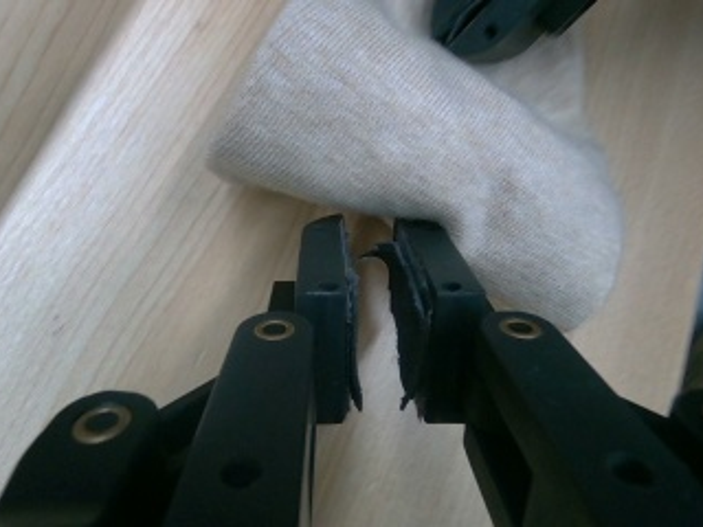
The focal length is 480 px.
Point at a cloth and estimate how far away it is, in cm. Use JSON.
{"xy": [376, 128], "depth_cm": 8.0}
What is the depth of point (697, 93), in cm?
15.3
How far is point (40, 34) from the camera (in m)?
0.115
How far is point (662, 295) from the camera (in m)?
0.137
